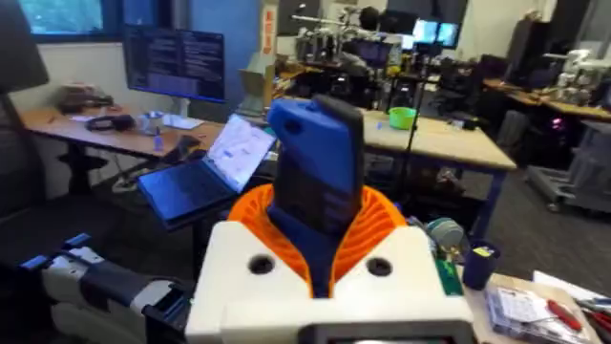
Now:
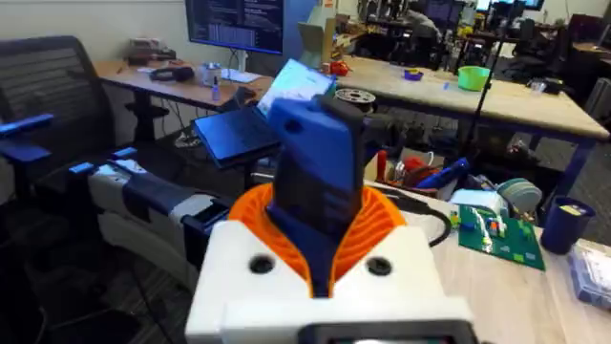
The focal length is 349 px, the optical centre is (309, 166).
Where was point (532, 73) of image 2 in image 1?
[453, 105]
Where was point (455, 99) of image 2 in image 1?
[388, 138]
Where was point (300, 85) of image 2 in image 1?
[245, 141]
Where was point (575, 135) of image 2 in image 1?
[490, 168]
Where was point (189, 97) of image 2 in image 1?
[130, 148]
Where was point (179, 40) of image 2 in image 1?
[117, 87]
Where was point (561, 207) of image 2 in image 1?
[475, 250]
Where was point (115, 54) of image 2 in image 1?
[45, 102]
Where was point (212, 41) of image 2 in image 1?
[152, 89]
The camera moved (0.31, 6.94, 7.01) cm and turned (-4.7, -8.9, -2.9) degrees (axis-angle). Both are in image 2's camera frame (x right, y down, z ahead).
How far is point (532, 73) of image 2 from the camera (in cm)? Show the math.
Match in image 1: (453, 105)
Lens distortion: small
With the camera's turn undone = (453, 105) rotated by (4.7, 8.9, 2.9) degrees = (529, 78)
Parallax in y = 78 - 73 = 5 px, too small to triangulate
Estimated depth ≈ 543.0 cm
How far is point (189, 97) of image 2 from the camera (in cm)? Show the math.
Match in image 1: (130, 148)
Lens distortion: small
With the camera's turn undone = (130, 148) rotated by (4.7, 8.9, 2.9) degrees = (194, 114)
Parallax in y = 114 - 97 = 17 px
Pixels from centre = 114 - 166 = -52 px
Depth = (focal length · move down - pixels from centre · move ahead) / parallax = (349 · 6.94 - (-52) · 7.01) / 17 = (2422.06 - (-364.52)) / 17 = 2786.58 / 17 = 163.9 cm
